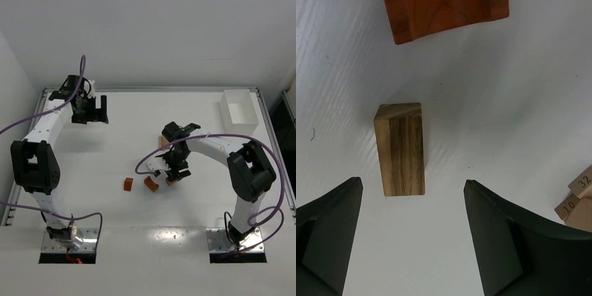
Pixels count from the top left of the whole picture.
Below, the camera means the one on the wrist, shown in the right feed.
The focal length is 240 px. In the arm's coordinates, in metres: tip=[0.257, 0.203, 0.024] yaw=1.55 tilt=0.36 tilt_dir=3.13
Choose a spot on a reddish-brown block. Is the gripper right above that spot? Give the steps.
Reddish-brown block: at (444, 15)
Going straight down, the gripper lands at: (410, 173)
Error right in the picture ≈ 0.020 m
Error up in the picture ≈ 0.092 m
Picture right, in the arm's axes = (cos(yaw), sin(yaw)) = (cos(1.55), sin(1.55)) = (0.021, 1.000)
Picture up, in the arm's axes = (-sin(yaw), cos(yaw)) = (-1.000, 0.021)
Move = error right × picture right + error up × picture up = 0.020 × (0.021, 1.000) + 0.092 × (-1.000, 0.021) = (-0.092, 0.022) m
New position = tip + move = (0.257, 0.203) + (-0.092, 0.022) = (0.165, 0.225) m
Distance to move = √((-0.092)² + 0.022²) = 0.095 m
Lined up (within 0.02 m)? 0.095 ≥ 0.02, so no
